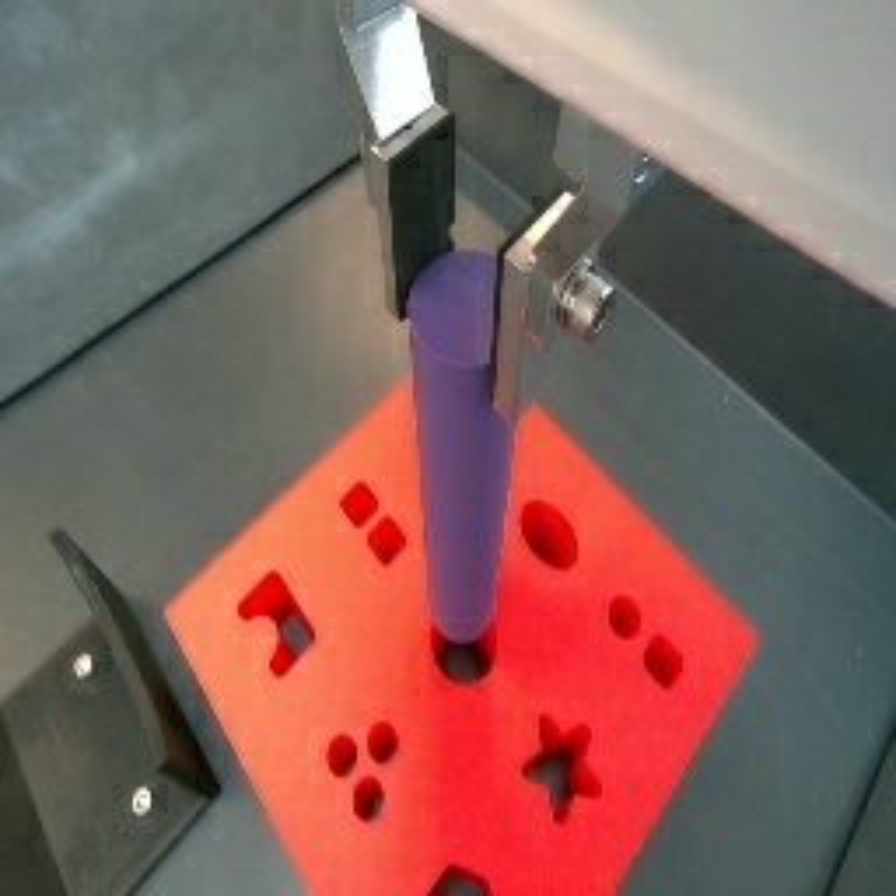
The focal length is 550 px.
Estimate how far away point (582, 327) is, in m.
0.112
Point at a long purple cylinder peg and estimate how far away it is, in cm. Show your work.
Position in the image: (463, 442)
Opposite edges: (421, 450), (512, 444)
Size in pixels = sqrt((512 - 421)^2 + (450 - 444)^2) = 91 px
Real size ≈ 2.8 cm
Depth = focal length * real size / size in pixels = 550 * 2.8 / 91 = 16.9 cm
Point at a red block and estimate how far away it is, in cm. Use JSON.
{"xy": [341, 719], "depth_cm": 27.2}
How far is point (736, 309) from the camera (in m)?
0.400
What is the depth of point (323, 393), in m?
0.419
